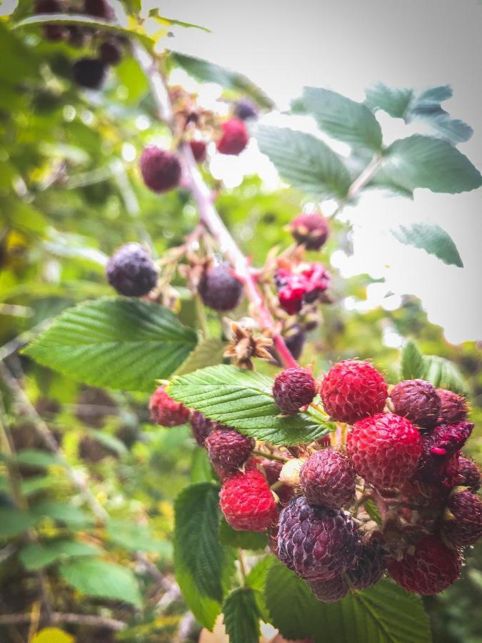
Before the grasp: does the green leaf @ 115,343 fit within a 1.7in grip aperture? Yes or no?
yes
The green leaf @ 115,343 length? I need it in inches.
1.7
